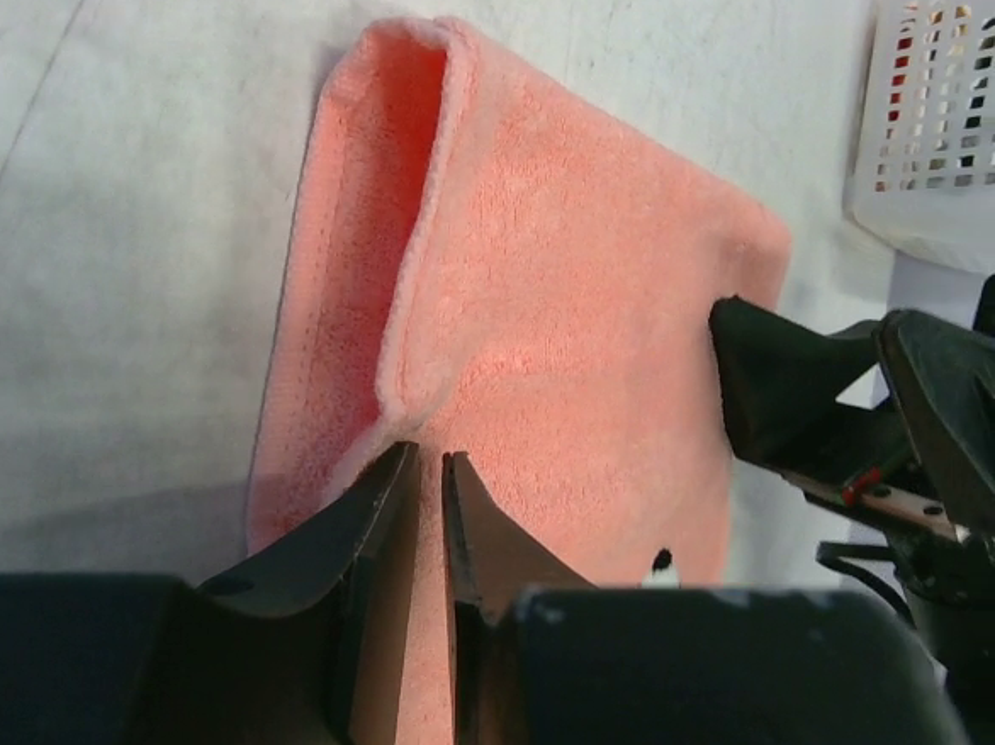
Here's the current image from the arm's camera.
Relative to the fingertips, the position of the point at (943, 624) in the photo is lower.
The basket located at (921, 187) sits 39.4 centimeters from the camera.
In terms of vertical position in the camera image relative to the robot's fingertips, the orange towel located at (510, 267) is further up.
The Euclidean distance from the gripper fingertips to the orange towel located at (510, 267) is 5.4 centimeters.
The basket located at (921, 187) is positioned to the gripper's right.
